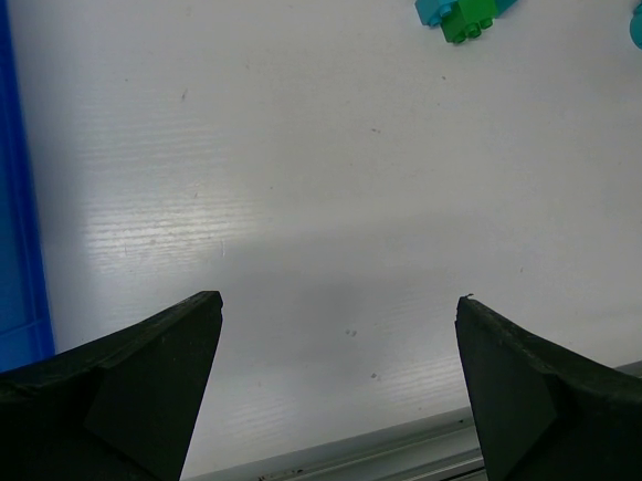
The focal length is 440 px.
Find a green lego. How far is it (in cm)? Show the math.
Location: (472, 14)
Edge pixels: (442, 27), (496, 9)
Apparent size = √((496 − 442)² + (27 − 9)²) = 57 px
True size ≈ 4.3 cm
Depth = focal length × true size ÷ apparent size = 440 × 4.3 ÷ 57 = 33.2 cm
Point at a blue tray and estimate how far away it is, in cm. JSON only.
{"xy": [25, 326], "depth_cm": 24.7}
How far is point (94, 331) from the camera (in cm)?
29.1
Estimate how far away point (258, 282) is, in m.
0.322
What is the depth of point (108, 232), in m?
0.293
